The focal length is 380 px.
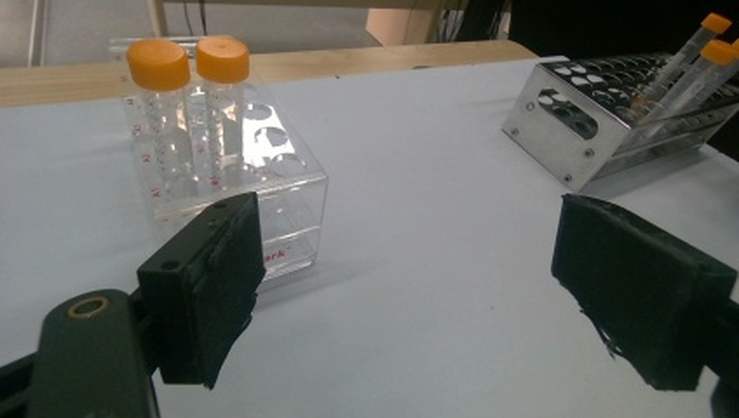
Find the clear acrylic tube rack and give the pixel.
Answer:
[264, 185]

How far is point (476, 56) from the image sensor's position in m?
0.573

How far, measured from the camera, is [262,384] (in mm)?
182

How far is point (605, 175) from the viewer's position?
0.343m

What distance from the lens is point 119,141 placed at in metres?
0.277

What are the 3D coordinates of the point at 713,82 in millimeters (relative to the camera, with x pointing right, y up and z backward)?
(295, 108, -322)

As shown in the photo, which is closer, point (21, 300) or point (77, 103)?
point (21, 300)

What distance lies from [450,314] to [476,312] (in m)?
0.018

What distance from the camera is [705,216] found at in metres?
0.356

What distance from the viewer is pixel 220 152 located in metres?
0.183

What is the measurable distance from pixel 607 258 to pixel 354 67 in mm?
440

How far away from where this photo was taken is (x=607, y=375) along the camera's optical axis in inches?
8.73

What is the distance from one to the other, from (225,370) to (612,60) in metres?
0.446

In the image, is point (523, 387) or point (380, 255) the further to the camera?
point (380, 255)

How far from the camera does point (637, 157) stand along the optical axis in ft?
1.149

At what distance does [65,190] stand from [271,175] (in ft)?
0.511

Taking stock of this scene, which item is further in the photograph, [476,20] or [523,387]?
[476,20]

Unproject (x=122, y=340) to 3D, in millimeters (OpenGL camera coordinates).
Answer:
(-35, -19, -53)
